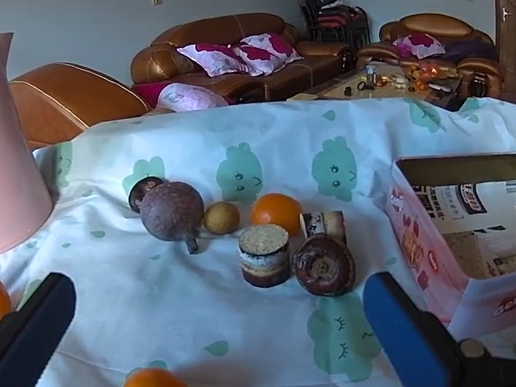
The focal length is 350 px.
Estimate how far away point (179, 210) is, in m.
0.26
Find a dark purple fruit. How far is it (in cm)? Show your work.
Location: (172, 211)
Endpoints: (140, 210), (202, 220)
Apparent size = sqrt((202 - 140)**2 + (220 - 210)**2) = 63 px
Actual size ~ 4.9 cm
Distance = focal length * actual size / apparent size = 350 * 4.9 / 63 = 27.2 cm
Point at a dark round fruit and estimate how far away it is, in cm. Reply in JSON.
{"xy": [323, 266], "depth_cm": 20.5}
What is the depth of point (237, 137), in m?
0.35
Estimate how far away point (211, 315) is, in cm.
20.7
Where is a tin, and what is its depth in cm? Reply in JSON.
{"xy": [495, 288], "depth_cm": 13.2}
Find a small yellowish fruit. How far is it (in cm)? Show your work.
Location: (221, 217)
Endpoints: (203, 218), (240, 218)
Apparent size = 240 - 203 = 37 px
Actual size ~ 3.0 cm
Distance = focal length * actual size / apparent size = 350 * 3.0 / 37 = 28.4 cm
